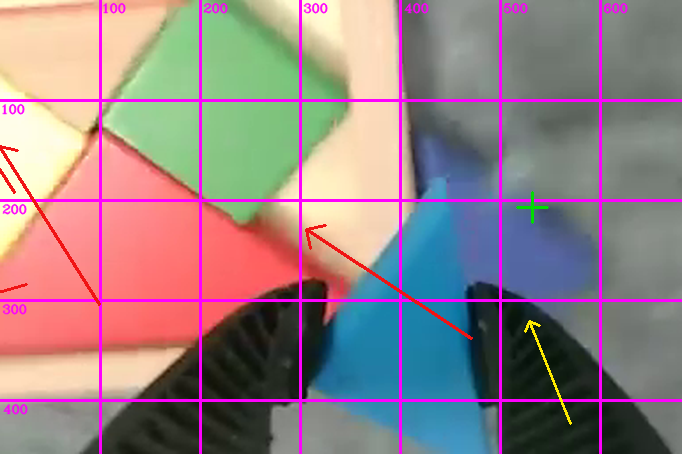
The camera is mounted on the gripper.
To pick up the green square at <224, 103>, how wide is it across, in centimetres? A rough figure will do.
4cm.
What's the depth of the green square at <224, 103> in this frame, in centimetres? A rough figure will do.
17cm.
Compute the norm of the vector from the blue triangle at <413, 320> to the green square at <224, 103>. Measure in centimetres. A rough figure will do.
7cm.
